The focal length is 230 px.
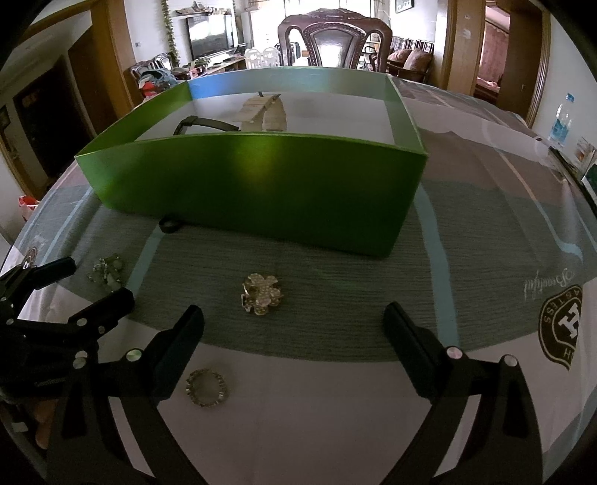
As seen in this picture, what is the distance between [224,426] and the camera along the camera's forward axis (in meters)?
0.08

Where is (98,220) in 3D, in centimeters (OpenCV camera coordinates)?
(-21.6, -2.4, 18.3)

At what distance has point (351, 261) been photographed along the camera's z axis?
13.9 centimetres

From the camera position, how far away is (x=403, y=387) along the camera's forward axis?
0.09 metres

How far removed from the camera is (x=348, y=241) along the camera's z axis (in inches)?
5.08

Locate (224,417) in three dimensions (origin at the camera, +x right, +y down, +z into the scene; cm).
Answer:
(-3.5, 8.8, 8.7)

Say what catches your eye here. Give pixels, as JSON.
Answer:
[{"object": "ring", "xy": [206, 387]}]

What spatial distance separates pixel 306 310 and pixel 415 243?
0.09 meters

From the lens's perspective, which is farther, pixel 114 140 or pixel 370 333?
pixel 114 140

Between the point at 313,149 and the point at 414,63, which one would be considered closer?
the point at 313,149

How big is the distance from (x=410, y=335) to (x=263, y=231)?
0.10 meters

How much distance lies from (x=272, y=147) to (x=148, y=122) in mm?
235

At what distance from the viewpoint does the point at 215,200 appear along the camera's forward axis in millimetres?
131

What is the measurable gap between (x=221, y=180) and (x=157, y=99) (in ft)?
0.73

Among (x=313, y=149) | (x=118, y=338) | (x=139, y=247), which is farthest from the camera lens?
(x=139, y=247)

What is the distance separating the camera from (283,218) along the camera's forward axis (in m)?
0.13

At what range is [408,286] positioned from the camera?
0.12 m

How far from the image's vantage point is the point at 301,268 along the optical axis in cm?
13.8
